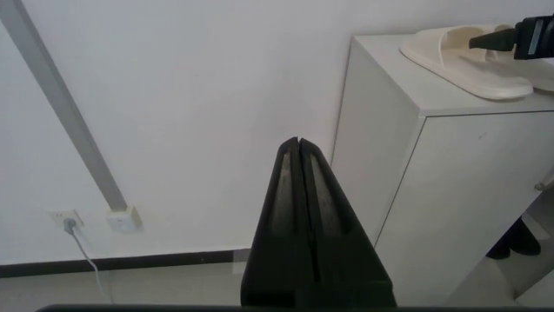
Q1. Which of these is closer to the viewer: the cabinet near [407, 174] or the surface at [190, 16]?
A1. The cabinet near [407, 174].

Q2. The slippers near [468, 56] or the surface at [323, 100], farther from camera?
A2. The surface at [323, 100].

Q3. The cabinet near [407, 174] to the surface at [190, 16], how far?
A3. About 41.8 centimetres.

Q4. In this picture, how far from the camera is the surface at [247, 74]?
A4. About 54.0 centimetres.

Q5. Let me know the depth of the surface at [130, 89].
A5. About 53.0 centimetres.

